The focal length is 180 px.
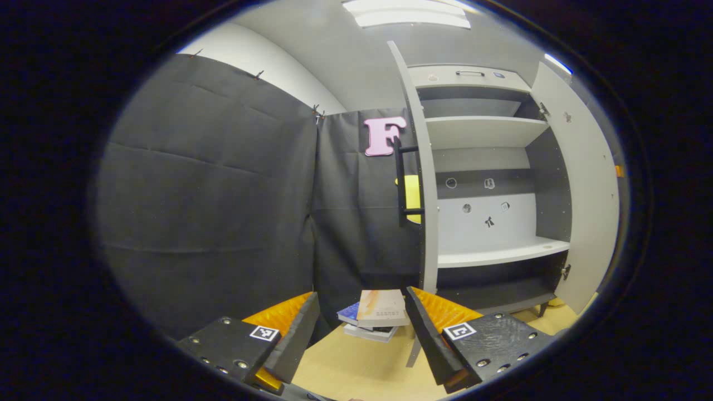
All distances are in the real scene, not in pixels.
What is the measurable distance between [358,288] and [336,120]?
4.698 ft

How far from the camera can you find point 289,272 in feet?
2.944

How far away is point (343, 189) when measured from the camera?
115.3cm

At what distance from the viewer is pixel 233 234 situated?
25.50 inches

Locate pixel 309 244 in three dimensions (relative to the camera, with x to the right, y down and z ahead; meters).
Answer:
(-0.307, 0.303, 1.090)

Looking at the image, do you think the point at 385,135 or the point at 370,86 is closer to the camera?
the point at 385,135

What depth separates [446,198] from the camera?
682 millimetres

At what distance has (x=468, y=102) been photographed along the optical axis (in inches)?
20.73

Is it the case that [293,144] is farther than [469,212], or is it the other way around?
[293,144]

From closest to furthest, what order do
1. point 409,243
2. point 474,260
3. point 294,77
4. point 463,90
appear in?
point 474,260
point 463,90
point 409,243
point 294,77

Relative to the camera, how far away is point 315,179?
123.1 cm

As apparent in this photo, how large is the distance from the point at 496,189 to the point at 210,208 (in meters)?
1.212

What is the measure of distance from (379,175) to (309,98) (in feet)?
5.434

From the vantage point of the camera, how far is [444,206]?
2.245 ft

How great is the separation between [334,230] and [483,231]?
33.86 inches

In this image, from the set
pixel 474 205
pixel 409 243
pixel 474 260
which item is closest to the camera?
pixel 474 260

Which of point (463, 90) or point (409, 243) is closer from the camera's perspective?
point (463, 90)

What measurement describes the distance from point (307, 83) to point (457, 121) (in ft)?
7.311

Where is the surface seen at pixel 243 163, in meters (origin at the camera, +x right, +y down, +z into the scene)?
(-0.564, -0.225, 0.736)

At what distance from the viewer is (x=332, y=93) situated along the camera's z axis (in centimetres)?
243.5

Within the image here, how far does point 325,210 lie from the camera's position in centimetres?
116.6

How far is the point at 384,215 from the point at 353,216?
0.193 meters

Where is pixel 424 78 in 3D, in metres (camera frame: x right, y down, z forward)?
(0.236, -0.497, 0.443)
